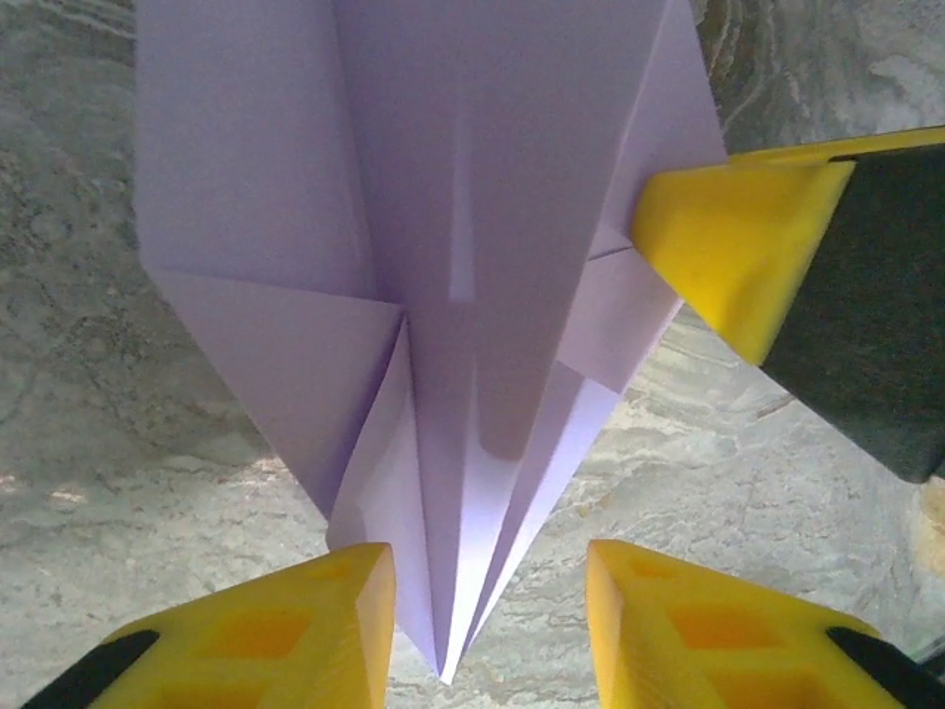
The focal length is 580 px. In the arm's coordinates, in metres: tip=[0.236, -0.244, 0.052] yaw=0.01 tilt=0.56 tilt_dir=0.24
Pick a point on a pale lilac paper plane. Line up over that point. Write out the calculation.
Pale lilac paper plane: at (389, 191)
Going straight down, the gripper lands at: (434, 515)
Offset right in the picture ≈ -0.003 m
Offset up in the picture ≈ 0.058 m
Picture right, in the arm's axes = (cos(yaw), sin(yaw)) = (cos(0.01), sin(0.01)) = (1.000, 0.010)
Picture up, in the arm's axes = (-sin(yaw), cos(yaw)) = (-0.010, 1.000)
Move = offset right · picture right + offset up · picture up = -0.003 · (1.000, 0.010) + 0.058 · (-0.010, 1.000) = (-0.004, 0.058) m
New position = tip + move = (0.236, -0.244) + (-0.004, 0.058) = (0.232, -0.186) m
Distance to move = √((-0.004)² + 0.058²) = 0.058 m
Lined up before the move (within 0.02 m)? 0.058 ≥ 0.02, so no
